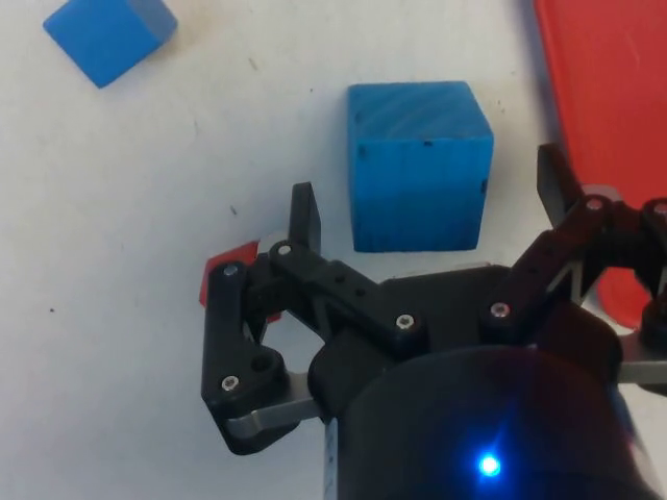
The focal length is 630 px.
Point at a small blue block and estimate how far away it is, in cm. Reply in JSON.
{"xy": [420, 138], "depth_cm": 22.2}
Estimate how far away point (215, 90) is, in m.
0.260
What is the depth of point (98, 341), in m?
0.344
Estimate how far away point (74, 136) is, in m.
0.270
